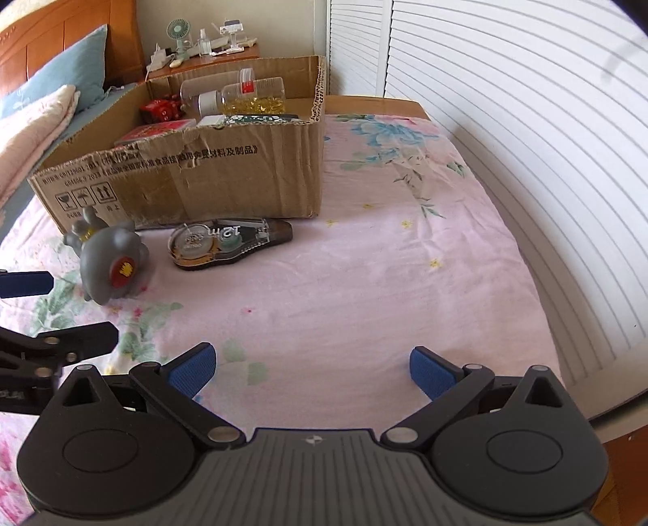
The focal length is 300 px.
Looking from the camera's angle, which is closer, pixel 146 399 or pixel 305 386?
pixel 146 399

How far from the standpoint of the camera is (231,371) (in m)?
0.150

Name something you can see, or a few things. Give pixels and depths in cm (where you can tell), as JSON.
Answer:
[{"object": "clear correction-tape dispenser", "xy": [227, 243]}, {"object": "box", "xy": [243, 178], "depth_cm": 18.1}, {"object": "blue pillow", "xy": [53, 77]}]

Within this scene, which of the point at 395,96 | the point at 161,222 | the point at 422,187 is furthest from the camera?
the point at 395,96

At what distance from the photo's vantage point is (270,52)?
44.68 inches

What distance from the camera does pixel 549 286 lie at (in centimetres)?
29.6

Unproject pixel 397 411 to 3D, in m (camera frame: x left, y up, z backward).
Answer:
(-0.042, -0.065, -0.134)

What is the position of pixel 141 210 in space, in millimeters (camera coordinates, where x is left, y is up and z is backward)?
(130, 51, -199)

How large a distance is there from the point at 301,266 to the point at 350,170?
0.383ft

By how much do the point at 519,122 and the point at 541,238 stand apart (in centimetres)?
15.3

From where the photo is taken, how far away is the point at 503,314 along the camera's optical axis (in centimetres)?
15.9

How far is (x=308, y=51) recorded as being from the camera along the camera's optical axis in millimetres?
1167

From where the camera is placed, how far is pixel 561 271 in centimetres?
27.2

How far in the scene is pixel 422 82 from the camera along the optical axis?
47.5cm

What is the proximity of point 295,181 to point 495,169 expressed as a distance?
34.3 centimetres

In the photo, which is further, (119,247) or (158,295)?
(158,295)

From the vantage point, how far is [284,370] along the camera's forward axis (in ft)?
0.492

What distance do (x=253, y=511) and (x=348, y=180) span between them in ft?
0.796
